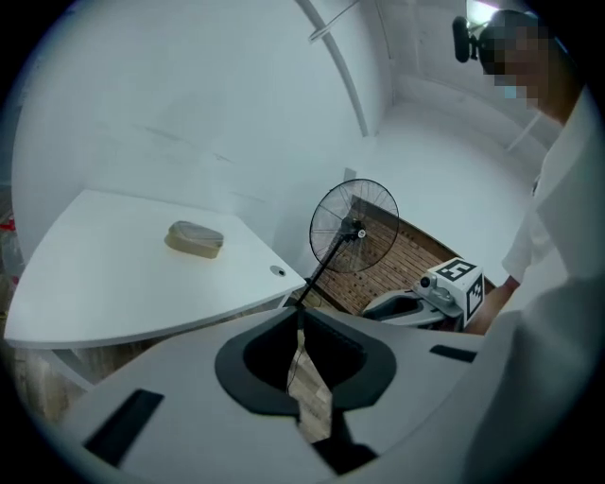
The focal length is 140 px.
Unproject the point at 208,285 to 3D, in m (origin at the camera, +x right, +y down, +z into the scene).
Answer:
(-0.229, 0.110, 0.299)

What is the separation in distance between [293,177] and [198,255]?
0.850m

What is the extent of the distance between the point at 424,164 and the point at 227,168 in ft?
6.190

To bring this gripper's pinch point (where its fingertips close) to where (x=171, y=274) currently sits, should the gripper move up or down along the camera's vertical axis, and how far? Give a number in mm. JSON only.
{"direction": "down", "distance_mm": 26}

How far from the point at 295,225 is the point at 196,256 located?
1048 millimetres

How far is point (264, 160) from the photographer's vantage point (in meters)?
0.748

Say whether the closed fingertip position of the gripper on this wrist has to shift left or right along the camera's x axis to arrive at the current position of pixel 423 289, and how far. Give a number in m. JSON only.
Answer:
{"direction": "right", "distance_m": 0.162}

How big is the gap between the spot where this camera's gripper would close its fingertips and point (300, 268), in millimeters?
1930

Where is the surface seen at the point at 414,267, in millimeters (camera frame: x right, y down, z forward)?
(1231, 296, 1340)

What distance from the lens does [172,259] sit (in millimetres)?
290

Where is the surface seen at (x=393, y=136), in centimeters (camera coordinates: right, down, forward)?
(108.8, -125.8, 132.8)

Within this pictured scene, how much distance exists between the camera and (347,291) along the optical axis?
1752 mm

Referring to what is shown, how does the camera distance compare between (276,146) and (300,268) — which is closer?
(276,146)

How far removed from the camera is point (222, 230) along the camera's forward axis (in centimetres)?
57.5

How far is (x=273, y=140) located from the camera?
71.5cm

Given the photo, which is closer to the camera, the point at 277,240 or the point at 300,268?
the point at 277,240

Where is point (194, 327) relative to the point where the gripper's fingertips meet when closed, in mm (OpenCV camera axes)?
(-221, 117, 102)

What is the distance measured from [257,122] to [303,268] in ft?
5.946

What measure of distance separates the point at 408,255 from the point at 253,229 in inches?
62.78

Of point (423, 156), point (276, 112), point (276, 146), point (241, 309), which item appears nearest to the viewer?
point (241, 309)

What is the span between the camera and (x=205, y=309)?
24.3cm

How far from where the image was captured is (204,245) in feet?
1.177

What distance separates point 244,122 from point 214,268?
676 millimetres

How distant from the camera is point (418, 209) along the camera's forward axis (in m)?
1.275

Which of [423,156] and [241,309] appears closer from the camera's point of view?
[241,309]

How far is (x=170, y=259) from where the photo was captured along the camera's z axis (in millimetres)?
285

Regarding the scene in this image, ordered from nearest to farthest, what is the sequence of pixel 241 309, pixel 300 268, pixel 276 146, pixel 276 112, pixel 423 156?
1. pixel 241 309
2. pixel 276 112
3. pixel 276 146
4. pixel 423 156
5. pixel 300 268
